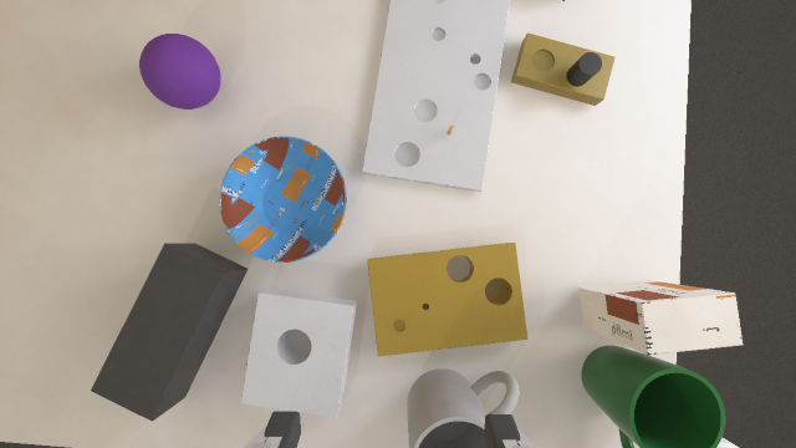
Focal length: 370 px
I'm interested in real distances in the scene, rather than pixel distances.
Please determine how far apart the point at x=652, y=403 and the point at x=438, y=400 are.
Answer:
21.0 centimeters.
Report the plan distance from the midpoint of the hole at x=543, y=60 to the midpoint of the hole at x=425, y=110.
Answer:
12.6 centimeters.
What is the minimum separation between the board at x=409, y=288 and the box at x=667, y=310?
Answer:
6.2 centimeters.
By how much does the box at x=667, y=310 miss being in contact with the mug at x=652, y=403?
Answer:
1.5 centimeters.
